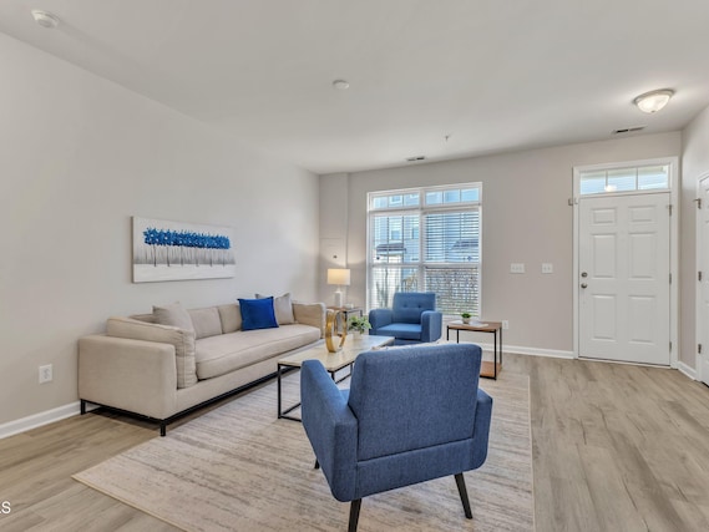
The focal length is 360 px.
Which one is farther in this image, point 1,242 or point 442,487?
point 1,242

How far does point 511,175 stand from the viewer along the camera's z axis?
184 inches

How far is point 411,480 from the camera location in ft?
4.89

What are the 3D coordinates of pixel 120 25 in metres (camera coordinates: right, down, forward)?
(-1.48, -1.52, 2.33)

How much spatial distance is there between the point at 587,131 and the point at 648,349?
2585 millimetres

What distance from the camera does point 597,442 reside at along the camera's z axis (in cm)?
226

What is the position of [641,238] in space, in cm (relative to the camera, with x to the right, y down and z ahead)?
(333, -32, 402)

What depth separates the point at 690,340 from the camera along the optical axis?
3.64 metres

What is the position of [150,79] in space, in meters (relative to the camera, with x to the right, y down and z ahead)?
(-1.65, -1.52, 2.98)

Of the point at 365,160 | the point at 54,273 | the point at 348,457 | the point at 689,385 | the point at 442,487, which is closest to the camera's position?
the point at 348,457

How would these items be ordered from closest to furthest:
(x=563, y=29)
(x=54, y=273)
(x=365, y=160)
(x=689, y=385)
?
(x=563, y=29), (x=54, y=273), (x=689, y=385), (x=365, y=160)

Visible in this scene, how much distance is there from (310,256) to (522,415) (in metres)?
3.89

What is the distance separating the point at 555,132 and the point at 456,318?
2.61 metres

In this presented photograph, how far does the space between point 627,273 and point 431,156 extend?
9.16 feet

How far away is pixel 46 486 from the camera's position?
1.91 m

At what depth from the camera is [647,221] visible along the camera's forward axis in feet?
13.1

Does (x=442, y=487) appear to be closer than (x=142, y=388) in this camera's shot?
Yes

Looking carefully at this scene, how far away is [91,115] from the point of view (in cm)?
294

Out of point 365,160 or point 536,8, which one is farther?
point 365,160

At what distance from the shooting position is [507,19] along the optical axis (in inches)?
85.2

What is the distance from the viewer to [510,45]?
242 centimetres

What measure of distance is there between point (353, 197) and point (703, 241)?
430cm

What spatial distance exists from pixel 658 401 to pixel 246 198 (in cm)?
466
